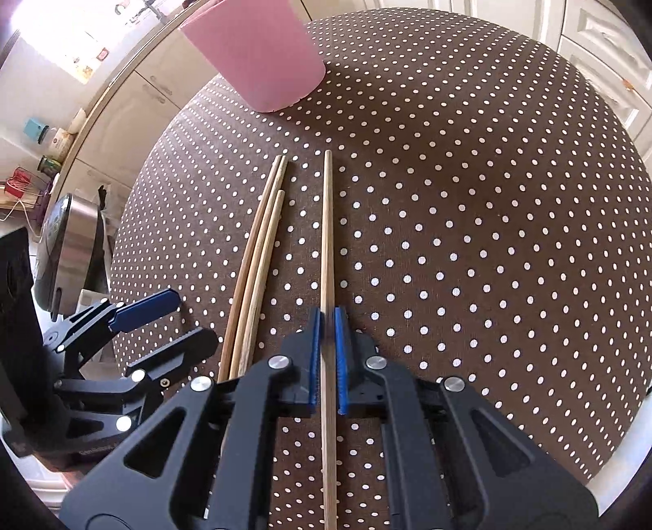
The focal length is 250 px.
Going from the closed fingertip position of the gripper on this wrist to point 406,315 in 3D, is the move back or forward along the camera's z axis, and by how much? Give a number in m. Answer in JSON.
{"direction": "back", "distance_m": 0.024}

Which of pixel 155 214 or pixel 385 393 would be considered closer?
pixel 385 393

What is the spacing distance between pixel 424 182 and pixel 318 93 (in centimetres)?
10.9

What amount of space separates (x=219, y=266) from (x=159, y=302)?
51 millimetres

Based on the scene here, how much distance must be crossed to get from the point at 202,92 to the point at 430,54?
25.8 cm

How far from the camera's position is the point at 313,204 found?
0.134 metres

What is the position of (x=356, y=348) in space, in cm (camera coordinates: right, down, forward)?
(1.1, 3.6, 8.7)

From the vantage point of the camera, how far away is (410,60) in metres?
0.141

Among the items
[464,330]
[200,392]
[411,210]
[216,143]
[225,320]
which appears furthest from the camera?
[216,143]

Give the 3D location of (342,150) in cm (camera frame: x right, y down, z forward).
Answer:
(0.9, -5.8, 13.8)

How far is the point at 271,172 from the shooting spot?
0.149 meters

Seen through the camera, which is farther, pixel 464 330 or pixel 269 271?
pixel 269 271

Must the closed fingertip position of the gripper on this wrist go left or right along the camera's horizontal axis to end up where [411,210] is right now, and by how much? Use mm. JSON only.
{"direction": "right", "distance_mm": 39}

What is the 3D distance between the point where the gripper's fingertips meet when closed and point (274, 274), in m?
0.038

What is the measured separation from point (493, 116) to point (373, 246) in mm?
111

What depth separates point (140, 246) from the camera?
0.191 meters

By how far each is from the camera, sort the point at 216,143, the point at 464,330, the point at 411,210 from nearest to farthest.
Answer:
the point at 464,330
the point at 411,210
the point at 216,143

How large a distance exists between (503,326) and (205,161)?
0.754 ft

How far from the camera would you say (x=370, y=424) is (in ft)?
0.309

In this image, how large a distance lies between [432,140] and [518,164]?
0.051 metres

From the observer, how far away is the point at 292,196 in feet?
0.463

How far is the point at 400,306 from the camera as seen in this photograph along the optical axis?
0.346 feet

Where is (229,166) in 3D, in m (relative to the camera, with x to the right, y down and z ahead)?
(-0.073, -0.062, 0.169)

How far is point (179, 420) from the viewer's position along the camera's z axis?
0.167ft

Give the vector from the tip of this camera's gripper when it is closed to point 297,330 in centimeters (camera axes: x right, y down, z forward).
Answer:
(-1.6, 0.3, -1.0)

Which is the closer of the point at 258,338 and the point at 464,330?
the point at 464,330

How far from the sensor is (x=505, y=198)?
0.099 metres
